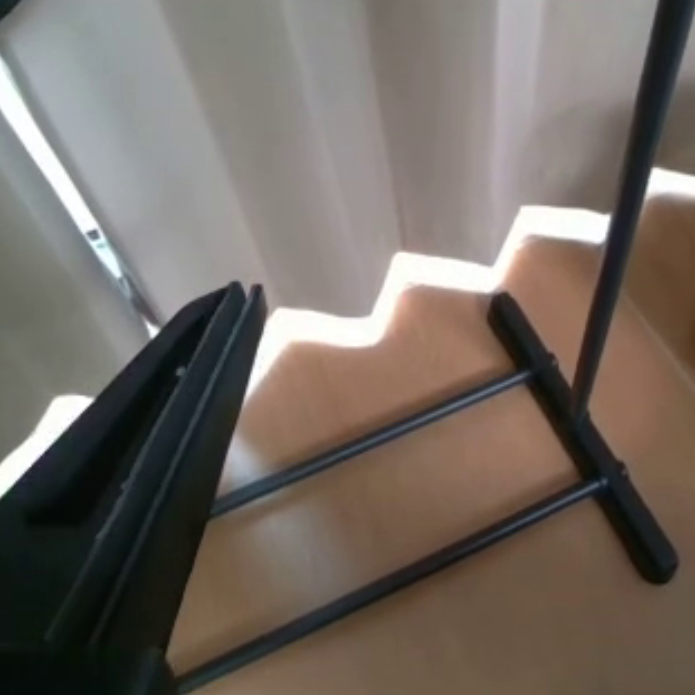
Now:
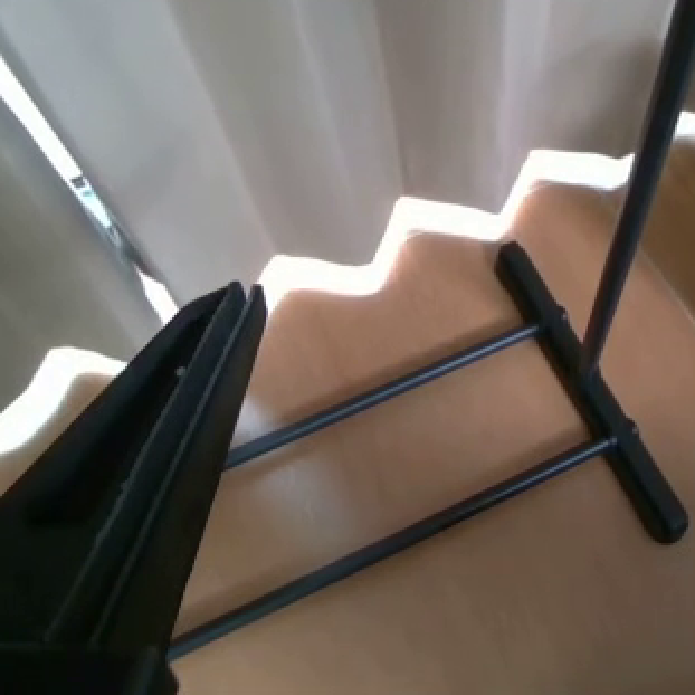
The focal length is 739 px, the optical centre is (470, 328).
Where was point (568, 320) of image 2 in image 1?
[558, 366]
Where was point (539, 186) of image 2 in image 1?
[531, 240]
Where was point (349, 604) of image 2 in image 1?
[344, 646]
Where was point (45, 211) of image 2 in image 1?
[63, 259]
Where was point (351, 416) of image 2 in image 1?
[348, 461]
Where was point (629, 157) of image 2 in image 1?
[612, 208]
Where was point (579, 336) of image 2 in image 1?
[569, 379]
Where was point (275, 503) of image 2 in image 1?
[272, 546]
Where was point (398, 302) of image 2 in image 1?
[395, 353]
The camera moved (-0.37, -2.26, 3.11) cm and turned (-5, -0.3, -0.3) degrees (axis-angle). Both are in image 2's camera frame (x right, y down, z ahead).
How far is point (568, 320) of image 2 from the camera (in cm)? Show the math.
Same point in image 1: (558, 366)
Lens distortion: small
Without the rotation = (558, 366) rotated by (5, 0.3, 0.3) degrees = (562, 302)
Disparity in y = 302 - 320 = -18 px
Pixels from centre = 302 - 328 = -26 px
Depth = (focal length · move down - pixels from centre · move ahead) / disparity = (739 · (-2.26) - (-26) · 3.11) / (-18) = (-1670.14 - (-80.86)) / (-18) = -1589.28 / (-18) = 88.3 cm
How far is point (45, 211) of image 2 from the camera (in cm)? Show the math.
Same point in image 1: (63, 259)
Lens distortion: small
Without the rotation = (63, 259) rotated by (5, 0.3, 0.3) degrees = (64, 191)
Disparity in y = 191 - 211 = -20 px
Pixels from centre = 191 - 328 = -137 px
Depth = (focal length · move down - pixels from centre · move ahead) / disparity = (739 · (-2.26) - (-137) · 3.11) / (-20) = (-1670.14 - (-426.07)) / (-20) = -1244.07 / (-20) = 62.2 cm
